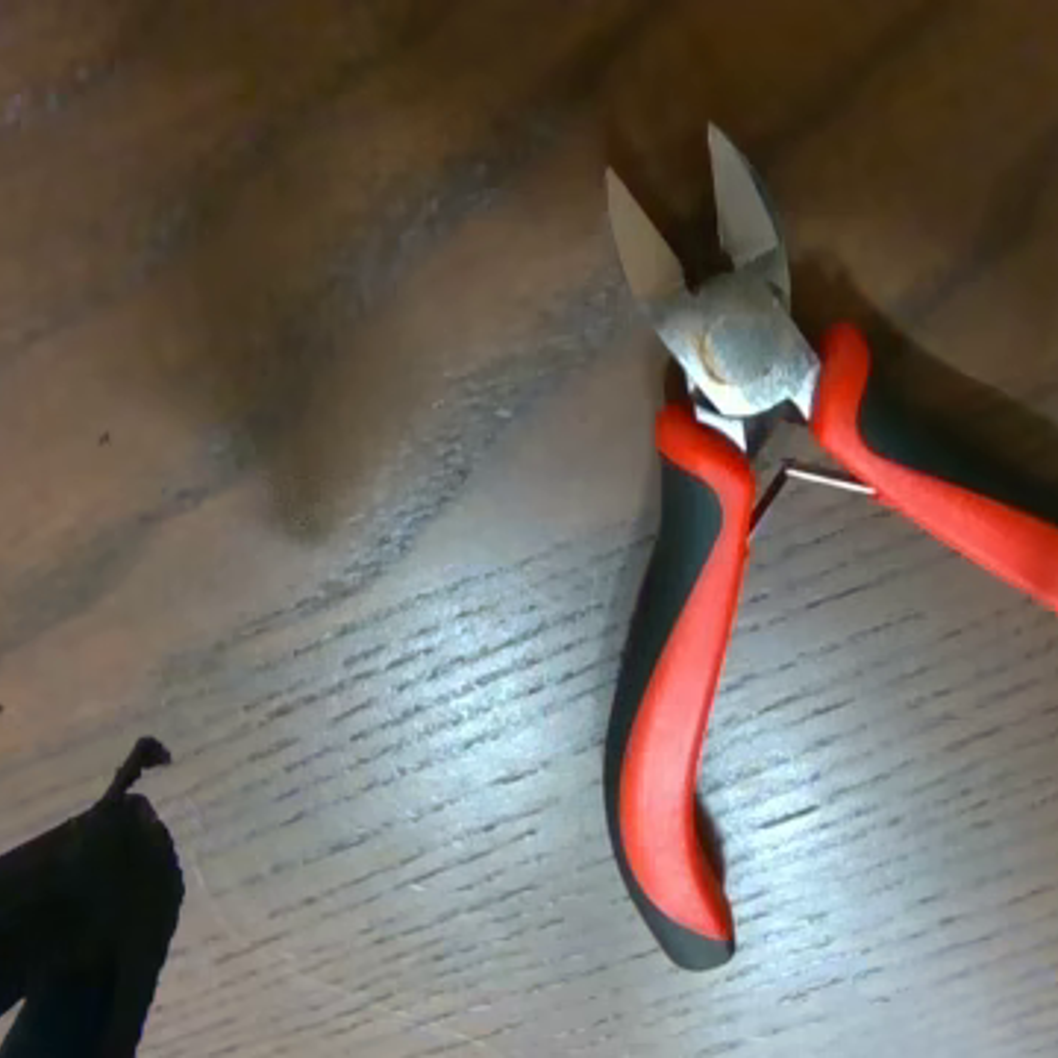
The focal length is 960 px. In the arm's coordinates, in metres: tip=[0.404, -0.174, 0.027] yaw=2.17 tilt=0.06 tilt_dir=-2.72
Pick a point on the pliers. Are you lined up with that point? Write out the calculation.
Pliers: pixel (703, 589)
Spot straight below the gripper: (621, 737)
Error right in the image ≈ 0.010 m
Error up in the image ≈ 0.021 m
Image right, in the arm's axes = (cos(yaw), sin(yaw)) = (cos(2.17), sin(2.17)) = (-0.564, 0.826)
Image up, in the arm's axes = (-sin(yaw), cos(yaw)) = (-0.826, -0.564)
Move = error right × image right + error up × image up = 0.010 × (-0.564, 0.826) + 0.021 × (-0.826, -0.564) = (-0.023, -0.004) m
New position = tip + move = (0.404, -0.174) + (-0.023, -0.004) = (0.381, -0.178) m
Distance to move = √((-0.023)² + (-0.004)²) = 0.023 m
Lined up (within 0.02 m)? 0.023 ≥ 0.02, so no
